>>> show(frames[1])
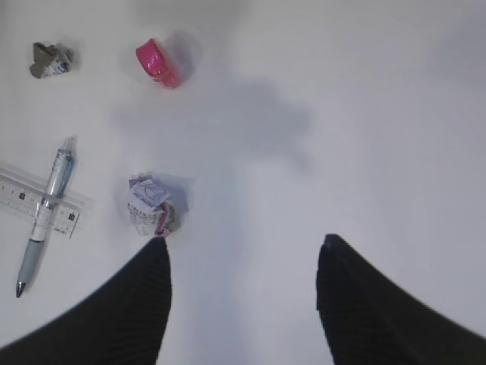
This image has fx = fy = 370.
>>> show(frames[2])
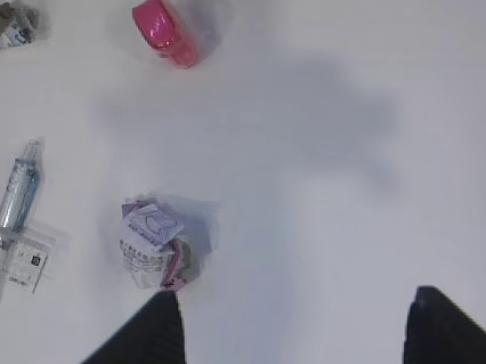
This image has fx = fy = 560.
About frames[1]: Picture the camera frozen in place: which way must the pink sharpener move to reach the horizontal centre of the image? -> right
